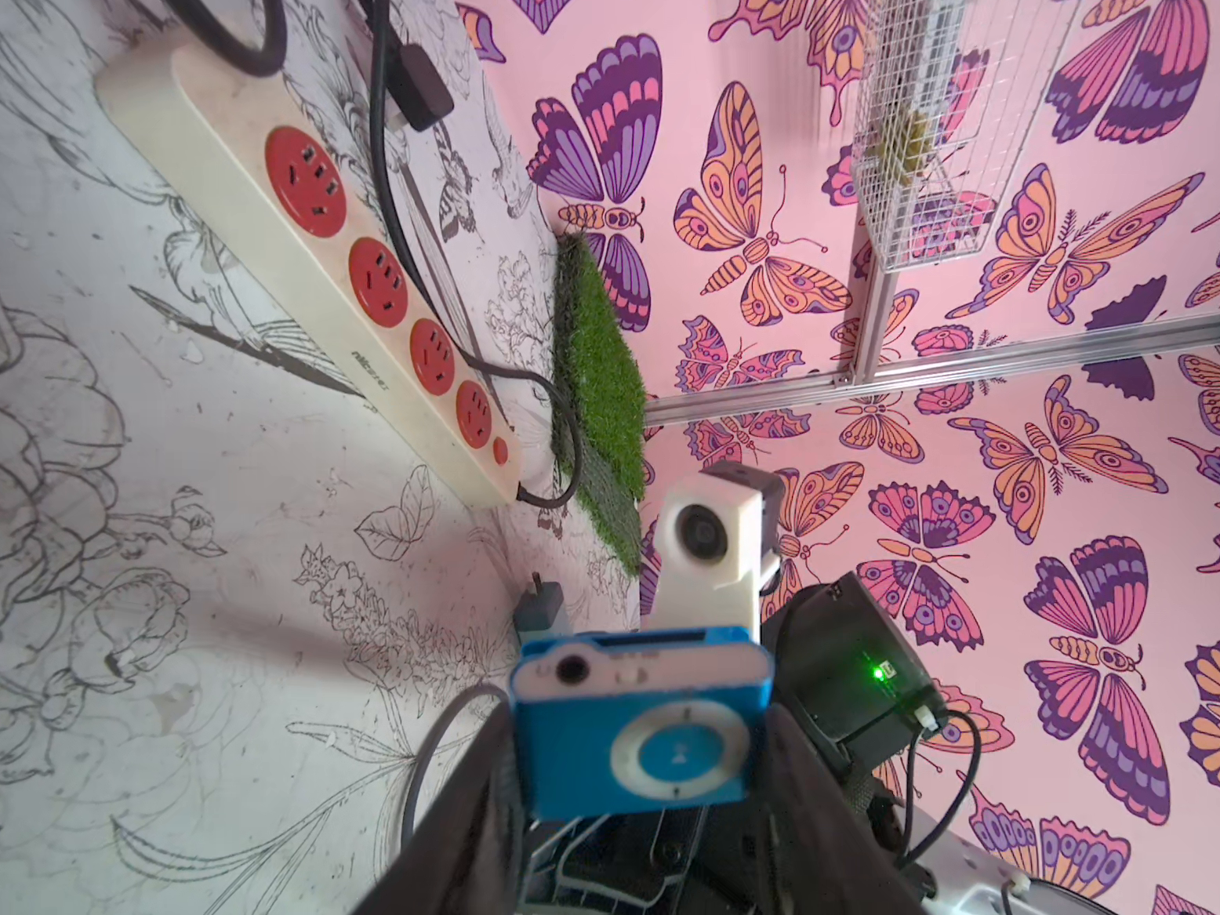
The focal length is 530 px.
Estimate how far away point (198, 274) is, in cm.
18.5
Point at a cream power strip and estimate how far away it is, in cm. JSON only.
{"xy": [220, 128], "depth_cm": 16.8}
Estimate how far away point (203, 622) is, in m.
0.171
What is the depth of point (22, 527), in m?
0.131
